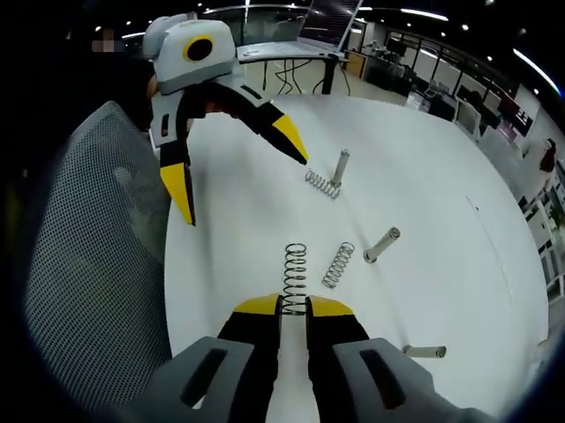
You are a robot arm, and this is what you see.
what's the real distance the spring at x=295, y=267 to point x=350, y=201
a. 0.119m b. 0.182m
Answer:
a.
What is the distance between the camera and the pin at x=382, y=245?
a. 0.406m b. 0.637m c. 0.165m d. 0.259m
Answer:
c.
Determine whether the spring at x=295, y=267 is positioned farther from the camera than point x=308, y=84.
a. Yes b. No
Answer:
b.
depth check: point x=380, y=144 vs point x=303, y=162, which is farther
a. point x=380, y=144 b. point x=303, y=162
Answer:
a.
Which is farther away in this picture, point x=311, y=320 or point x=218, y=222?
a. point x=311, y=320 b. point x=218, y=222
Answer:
b.
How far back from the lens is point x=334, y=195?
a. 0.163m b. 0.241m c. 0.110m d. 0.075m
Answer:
b.
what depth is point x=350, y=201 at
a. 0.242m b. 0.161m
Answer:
a.
